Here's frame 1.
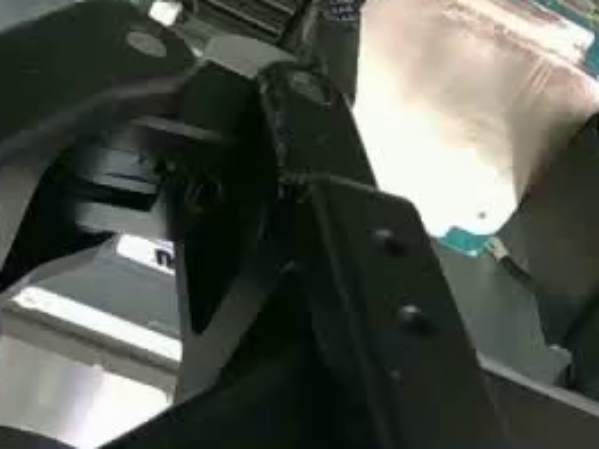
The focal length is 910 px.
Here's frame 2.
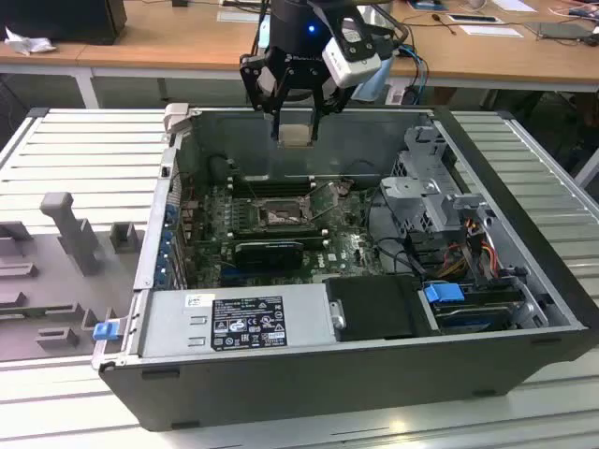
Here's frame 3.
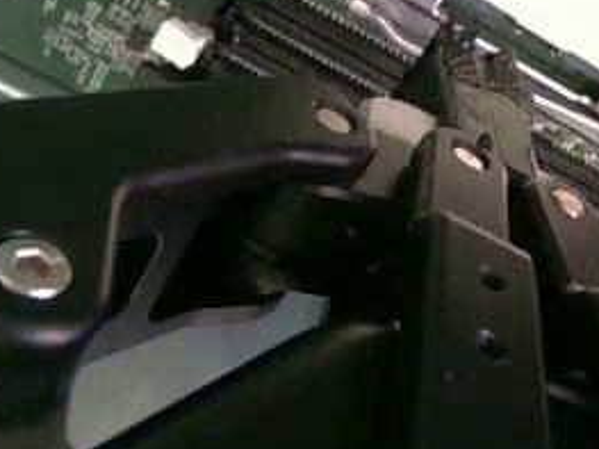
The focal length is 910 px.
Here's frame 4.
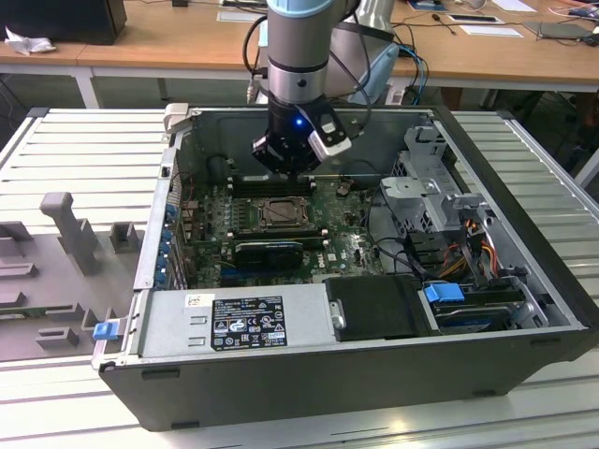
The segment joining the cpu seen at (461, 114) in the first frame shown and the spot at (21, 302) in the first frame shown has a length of 130 mm.
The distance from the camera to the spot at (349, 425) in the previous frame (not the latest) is 77 mm.
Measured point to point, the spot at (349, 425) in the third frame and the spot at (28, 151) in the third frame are 38 mm apart.
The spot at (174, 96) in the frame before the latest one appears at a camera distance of 100 mm.
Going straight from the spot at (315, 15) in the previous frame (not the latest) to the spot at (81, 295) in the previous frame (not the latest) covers 119 mm.
